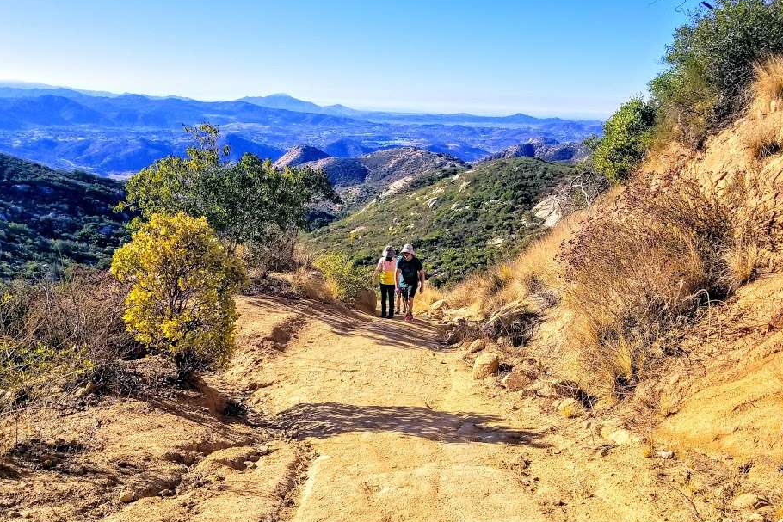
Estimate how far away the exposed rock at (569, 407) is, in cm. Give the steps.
Edge pixels: (556, 408), (583, 408)
Physical size ≈ 29.9 cm
Size in pixels = 583 - 556 = 27 px
Focal length ≈ 480 px
Depth = focal length * physical size / size in pixels = 480 * 29.9 / 27 = 531.6 cm
